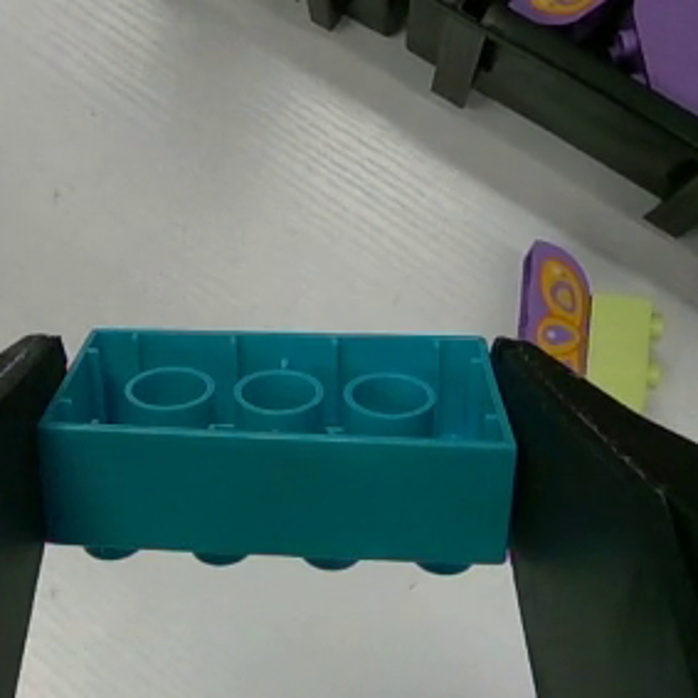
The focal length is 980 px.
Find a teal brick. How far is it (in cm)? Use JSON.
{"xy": [277, 445], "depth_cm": 12.7}
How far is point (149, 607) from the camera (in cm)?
34.0
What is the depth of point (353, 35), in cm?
38.1
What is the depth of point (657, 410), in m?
0.334
